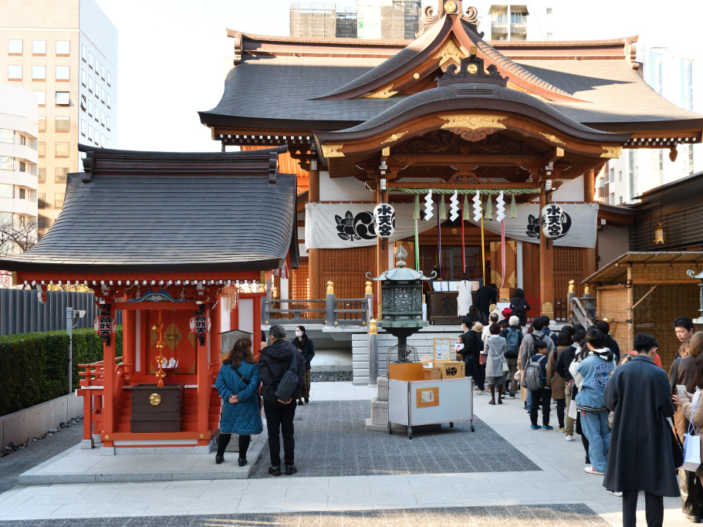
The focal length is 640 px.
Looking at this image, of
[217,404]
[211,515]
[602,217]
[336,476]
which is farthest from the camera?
[602,217]

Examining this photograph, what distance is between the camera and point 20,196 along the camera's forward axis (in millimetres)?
51681

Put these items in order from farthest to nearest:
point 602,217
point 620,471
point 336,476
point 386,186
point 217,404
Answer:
point 602,217, point 386,186, point 217,404, point 336,476, point 620,471

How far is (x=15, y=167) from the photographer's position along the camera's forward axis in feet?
165

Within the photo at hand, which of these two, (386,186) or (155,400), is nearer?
(155,400)

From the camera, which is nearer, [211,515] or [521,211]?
[211,515]

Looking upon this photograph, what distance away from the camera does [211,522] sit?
594 centimetres

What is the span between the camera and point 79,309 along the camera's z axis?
14.5 m

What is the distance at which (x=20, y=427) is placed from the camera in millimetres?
10154

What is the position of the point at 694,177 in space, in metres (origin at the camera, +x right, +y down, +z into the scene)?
(9.46, -2.37, 17.67)

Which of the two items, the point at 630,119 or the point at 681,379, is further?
the point at 630,119

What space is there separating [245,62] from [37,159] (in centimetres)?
3844

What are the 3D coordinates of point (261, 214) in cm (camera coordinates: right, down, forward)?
(-123, -68, 882)

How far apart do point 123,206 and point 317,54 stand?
1607 centimetres

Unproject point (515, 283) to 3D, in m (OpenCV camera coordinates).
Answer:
(5.02, 0.61, 19.62)

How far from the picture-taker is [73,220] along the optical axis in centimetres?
860

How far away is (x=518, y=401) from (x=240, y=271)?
7416 millimetres

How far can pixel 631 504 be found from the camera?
4952 millimetres

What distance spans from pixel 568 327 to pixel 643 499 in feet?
9.48

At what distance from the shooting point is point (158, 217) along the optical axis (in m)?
8.74

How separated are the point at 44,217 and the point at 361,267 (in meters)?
48.9

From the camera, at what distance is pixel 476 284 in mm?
16963

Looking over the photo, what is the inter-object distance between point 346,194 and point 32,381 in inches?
418
